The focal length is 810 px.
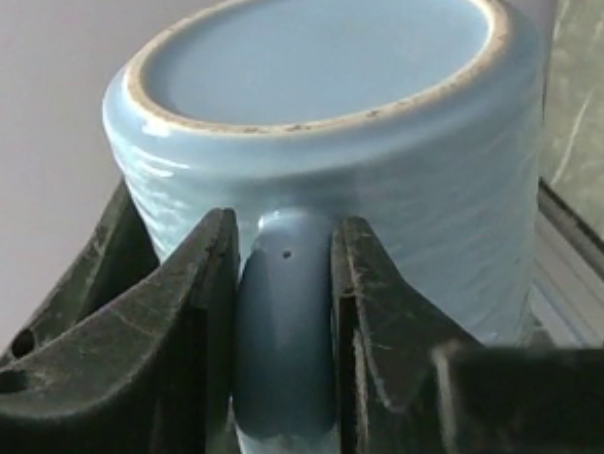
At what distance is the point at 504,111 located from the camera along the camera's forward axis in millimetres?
158

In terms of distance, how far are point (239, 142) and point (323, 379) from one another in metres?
0.05

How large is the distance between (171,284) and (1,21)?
54.1cm

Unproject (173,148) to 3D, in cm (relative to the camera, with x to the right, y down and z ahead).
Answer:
(-2.5, -1.5, 15.8)

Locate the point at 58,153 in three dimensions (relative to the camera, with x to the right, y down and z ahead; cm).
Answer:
(-19.3, -5.9, 64.3)

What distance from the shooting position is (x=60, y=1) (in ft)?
1.91

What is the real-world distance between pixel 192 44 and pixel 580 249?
0.49 m

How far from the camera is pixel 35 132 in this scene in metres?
0.63

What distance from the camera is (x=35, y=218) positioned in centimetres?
67.1

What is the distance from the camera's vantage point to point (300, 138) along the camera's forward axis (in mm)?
151

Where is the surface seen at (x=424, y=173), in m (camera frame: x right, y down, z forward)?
(0.023, -0.010, 0.154)

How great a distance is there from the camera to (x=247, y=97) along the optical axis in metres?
0.18

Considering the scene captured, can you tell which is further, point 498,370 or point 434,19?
point 434,19

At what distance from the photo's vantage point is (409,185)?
15.5 centimetres

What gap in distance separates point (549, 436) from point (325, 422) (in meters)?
0.10

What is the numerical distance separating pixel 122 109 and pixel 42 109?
482 mm

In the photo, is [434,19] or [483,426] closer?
[483,426]

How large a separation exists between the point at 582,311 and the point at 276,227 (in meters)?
0.54

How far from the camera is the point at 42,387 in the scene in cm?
3.5

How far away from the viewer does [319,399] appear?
0.13 metres
